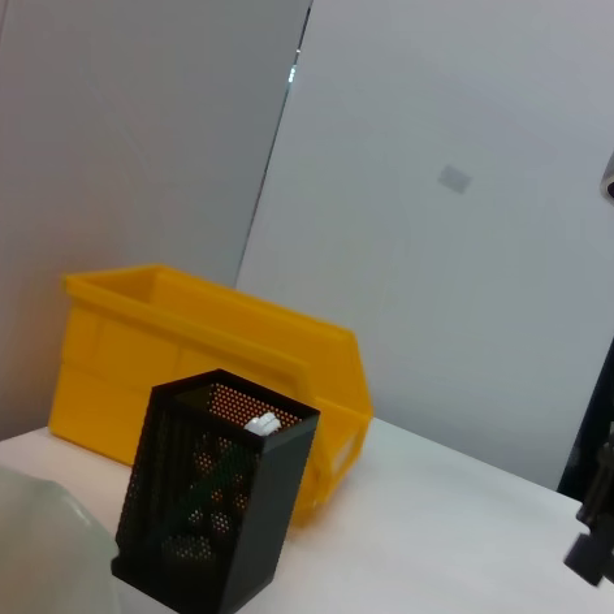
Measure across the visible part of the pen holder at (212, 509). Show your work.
True size: about 9.5 cm
Edges: (131, 471), (290, 518)
Size in the image = sqrt((290 - 131)^2 + (518 - 471)^2) = 166 px
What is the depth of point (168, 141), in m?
0.677
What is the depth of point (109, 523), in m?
0.485
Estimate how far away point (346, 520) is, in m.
0.579
